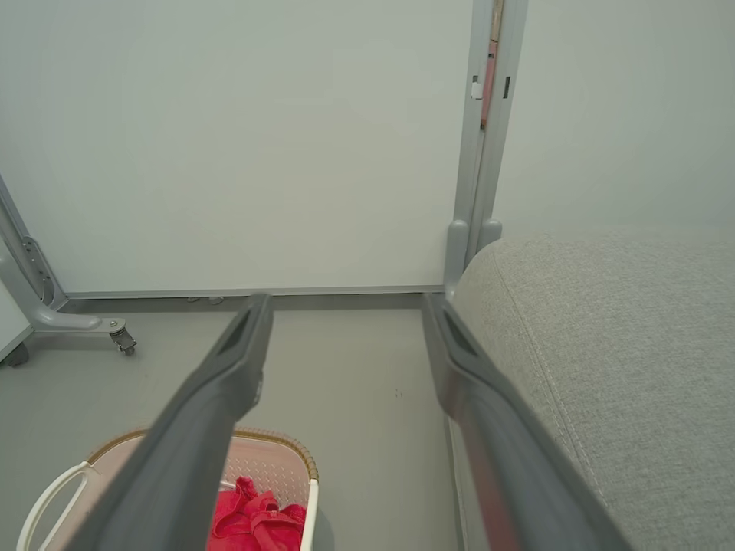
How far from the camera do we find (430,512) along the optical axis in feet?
1.744

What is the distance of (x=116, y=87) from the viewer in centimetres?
64.1

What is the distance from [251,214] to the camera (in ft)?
2.552

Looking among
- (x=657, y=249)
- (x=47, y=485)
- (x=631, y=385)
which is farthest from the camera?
(x=47, y=485)

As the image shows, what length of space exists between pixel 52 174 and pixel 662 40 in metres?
1.154

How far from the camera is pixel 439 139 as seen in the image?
71.0cm

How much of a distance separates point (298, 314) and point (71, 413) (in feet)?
1.651

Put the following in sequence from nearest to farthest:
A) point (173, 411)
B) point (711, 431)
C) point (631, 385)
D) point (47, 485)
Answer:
point (173, 411) → point (711, 431) → point (631, 385) → point (47, 485)

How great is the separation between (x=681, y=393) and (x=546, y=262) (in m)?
0.188

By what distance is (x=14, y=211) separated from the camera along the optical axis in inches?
29.54

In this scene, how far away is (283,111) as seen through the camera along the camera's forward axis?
67.5 cm

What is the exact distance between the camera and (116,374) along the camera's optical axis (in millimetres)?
754

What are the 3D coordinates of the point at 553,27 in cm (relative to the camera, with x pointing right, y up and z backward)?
(29.9, 40.0, -62.0)

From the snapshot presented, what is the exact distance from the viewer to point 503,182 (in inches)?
29.65

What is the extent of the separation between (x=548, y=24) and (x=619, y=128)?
0.746ft

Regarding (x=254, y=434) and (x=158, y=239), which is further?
(x=158, y=239)

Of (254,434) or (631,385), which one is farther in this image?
(254,434)

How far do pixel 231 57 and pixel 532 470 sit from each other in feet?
2.442

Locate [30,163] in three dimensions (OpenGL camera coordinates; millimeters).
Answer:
(-701, 234, -705)

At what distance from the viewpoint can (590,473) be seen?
24.6cm

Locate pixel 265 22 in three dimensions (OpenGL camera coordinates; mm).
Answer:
(-168, 419, -602)

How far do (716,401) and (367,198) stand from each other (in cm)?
60.6
